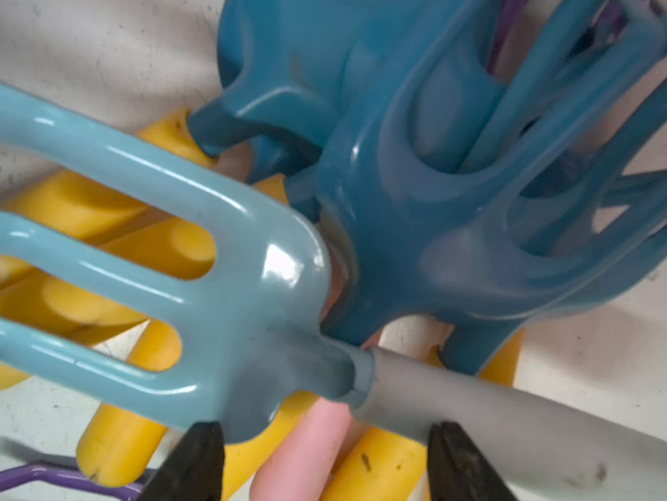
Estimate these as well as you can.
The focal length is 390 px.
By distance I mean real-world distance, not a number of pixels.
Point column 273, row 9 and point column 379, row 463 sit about 0.130 m from each other.
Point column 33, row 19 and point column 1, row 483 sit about 0.163 m from each other.
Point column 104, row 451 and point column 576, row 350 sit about 0.166 m from each other.
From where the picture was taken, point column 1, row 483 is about 0.161 m away.
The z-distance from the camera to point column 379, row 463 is 0.134 m.
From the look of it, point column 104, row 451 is 0.117 m from the camera.
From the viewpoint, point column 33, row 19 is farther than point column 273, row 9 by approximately 0.027 m.
